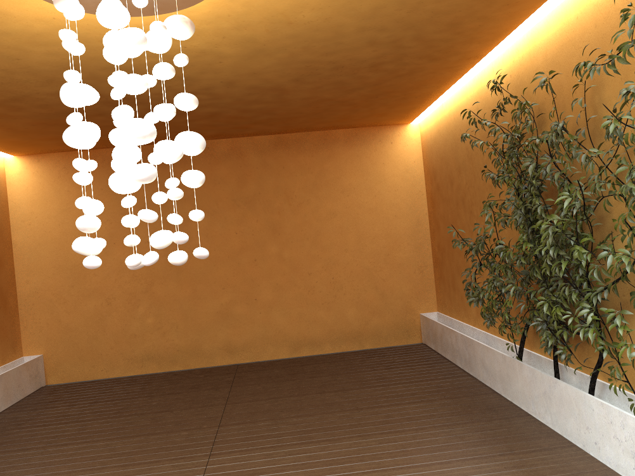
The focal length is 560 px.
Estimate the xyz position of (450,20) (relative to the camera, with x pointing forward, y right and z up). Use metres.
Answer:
(4.00, 0.95, 1.55)

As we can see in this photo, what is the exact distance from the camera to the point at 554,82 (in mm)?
4061

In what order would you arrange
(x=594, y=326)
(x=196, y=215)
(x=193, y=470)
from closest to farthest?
1. (x=196, y=215)
2. (x=594, y=326)
3. (x=193, y=470)

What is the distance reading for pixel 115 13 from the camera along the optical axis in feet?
8.58

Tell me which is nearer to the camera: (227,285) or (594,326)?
(594,326)

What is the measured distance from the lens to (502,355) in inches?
192

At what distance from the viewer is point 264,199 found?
7535mm

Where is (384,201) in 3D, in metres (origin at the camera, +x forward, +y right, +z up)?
(7.66, 0.92, 0.50)

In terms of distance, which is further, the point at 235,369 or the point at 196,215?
the point at 235,369

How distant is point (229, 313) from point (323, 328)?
1.28m

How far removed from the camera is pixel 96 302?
7361mm

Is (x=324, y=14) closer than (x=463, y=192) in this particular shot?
Yes

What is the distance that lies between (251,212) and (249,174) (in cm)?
51

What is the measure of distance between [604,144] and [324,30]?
6.57 feet

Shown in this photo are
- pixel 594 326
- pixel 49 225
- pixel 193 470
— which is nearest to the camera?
pixel 594 326

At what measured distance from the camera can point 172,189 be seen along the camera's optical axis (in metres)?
2.67

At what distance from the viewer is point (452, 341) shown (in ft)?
20.6

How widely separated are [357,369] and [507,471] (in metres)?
3.07

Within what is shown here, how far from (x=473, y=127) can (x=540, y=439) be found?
10.3 feet

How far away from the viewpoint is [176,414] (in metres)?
5.36

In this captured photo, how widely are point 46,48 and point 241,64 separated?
1422 millimetres

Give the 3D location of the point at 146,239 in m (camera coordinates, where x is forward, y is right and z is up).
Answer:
(7.42, -2.25, -0.02)

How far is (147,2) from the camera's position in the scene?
2822mm
